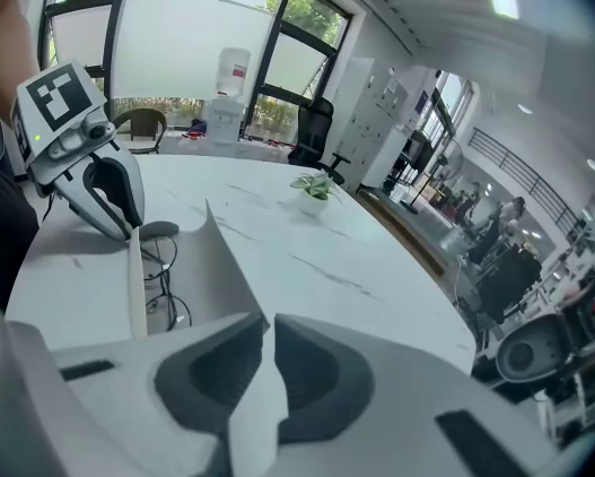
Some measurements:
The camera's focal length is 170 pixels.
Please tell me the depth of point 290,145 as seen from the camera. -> 2.38 metres
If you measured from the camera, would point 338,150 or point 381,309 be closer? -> point 381,309
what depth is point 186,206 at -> 0.23 metres
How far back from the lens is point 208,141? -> 1.34 metres
